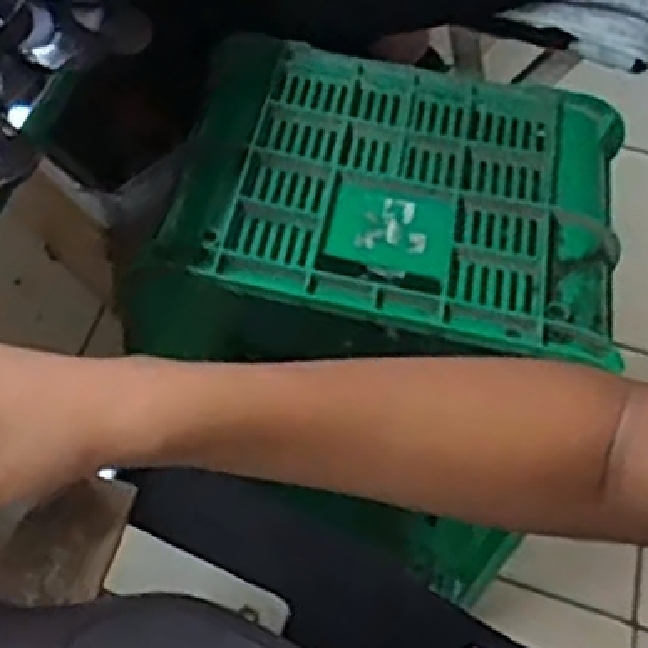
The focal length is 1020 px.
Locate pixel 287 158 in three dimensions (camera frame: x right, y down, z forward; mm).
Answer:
(-33, -149, 905)

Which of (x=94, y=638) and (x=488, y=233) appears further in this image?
(x=488, y=233)

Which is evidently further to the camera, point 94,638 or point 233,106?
point 233,106

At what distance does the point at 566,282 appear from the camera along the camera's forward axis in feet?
2.883

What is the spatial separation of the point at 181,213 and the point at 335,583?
36.8 centimetres

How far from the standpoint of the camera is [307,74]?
38.08 inches

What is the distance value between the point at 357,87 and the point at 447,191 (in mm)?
149

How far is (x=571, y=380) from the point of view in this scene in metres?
0.452

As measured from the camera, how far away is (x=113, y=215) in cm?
126.0

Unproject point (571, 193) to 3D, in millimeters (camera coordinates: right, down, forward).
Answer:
(216, -118, 932)

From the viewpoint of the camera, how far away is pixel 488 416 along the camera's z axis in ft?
1.408

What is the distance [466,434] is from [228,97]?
0.586m

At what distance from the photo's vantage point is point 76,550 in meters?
0.443

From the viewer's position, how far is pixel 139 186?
1229mm

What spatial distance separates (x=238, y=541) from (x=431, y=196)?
0.405 meters

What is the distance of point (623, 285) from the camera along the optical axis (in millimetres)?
1599

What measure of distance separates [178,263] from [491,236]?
10.52 inches

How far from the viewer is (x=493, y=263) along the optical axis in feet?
2.868

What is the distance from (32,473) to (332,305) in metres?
0.484

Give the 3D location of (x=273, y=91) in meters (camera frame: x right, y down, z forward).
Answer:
(-0.047, -0.219, 0.944)
